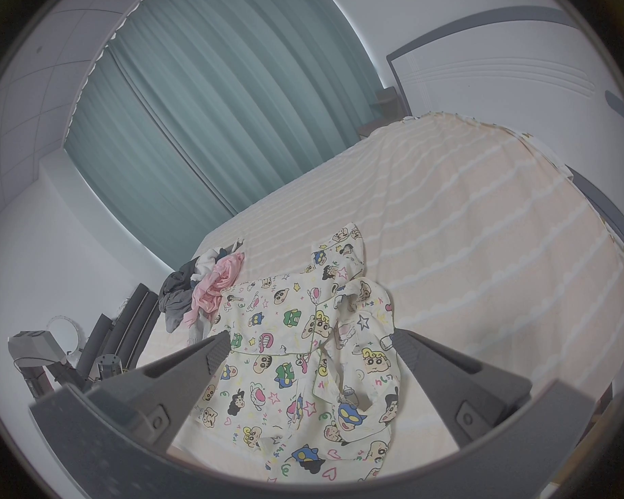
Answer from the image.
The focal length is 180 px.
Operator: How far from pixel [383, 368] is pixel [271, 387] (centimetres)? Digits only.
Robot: 22.7
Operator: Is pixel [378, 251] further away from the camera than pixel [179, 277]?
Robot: no
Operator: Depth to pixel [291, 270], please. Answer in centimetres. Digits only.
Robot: 52.0
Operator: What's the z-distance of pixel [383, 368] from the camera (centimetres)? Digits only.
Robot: 20.6
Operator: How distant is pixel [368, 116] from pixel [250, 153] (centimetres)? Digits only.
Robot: 104.9
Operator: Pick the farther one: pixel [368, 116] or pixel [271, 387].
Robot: pixel [368, 116]
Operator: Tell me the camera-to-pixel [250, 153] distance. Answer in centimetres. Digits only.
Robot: 131.6
